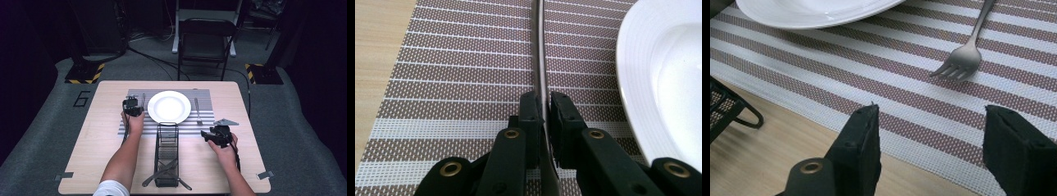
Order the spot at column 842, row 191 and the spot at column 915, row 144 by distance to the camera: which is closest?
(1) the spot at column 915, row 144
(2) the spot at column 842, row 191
2
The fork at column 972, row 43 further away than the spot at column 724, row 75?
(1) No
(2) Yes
1
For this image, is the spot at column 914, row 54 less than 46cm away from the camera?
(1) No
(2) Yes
2
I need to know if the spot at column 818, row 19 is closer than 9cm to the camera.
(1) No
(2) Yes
1
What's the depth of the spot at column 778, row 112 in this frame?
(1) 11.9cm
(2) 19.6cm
2
